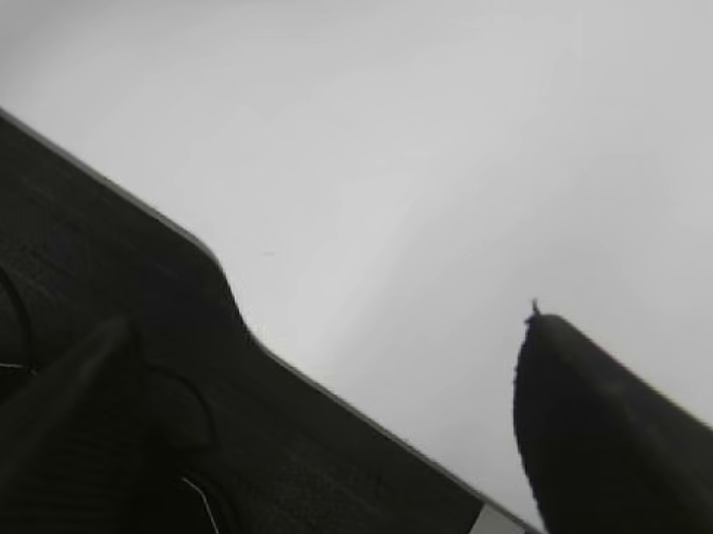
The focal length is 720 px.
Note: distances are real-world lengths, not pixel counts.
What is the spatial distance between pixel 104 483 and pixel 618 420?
69 mm

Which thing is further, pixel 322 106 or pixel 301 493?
pixel 301 493

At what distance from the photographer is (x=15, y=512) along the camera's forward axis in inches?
2.96

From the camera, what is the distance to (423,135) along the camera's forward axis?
345 millimetres

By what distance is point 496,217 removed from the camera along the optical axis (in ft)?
1.099

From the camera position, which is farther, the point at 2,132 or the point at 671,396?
the point at 2,132

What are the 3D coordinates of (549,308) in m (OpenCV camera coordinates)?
(0.086, 0.018, 0.325)

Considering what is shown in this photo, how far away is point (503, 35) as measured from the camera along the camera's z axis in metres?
0.365

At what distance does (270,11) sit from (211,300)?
73.0cm

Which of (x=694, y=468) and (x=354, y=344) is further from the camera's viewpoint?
(x=354, y=344)

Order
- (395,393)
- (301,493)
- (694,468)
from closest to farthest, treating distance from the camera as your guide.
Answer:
(694,468)
(395,393)
(301,493)

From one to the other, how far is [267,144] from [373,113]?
0.054 meters

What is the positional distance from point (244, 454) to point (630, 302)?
2.491 feet

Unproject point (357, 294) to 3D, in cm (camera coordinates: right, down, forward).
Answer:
(0.0, 1.2, 32.0)

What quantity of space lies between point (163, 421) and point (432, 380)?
767mm

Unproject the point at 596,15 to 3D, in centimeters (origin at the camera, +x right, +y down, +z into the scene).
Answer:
(12.5, -13.1, 37.2)

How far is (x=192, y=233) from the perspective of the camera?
324mm

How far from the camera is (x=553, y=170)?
0.344 metres

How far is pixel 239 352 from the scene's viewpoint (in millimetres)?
1029

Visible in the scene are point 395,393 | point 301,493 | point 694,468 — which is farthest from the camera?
point 301,493

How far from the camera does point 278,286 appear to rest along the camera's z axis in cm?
31.8

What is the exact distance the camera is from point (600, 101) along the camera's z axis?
357 mm

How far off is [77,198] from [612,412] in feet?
3.599
